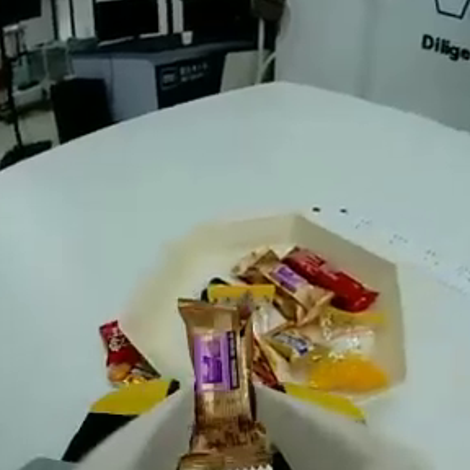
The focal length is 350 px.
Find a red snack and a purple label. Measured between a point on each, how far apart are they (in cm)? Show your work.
Red snack: pixel (354, 297), depth ≈ 26.0 cm
Purple label: pixel (212, 350), depth ≈ 13.9 cm
Offset in the image plane ≈ 11.1 cm
Depth offset = 26.0 − 13.9 = 12.1 cm
Straight-line distance = √(offset in the image plane² + depth offset²) = √(11.1² + 12.1²) = 16.4 cm
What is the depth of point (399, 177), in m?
0.473
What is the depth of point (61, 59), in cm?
393.2
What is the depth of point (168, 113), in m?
0.724
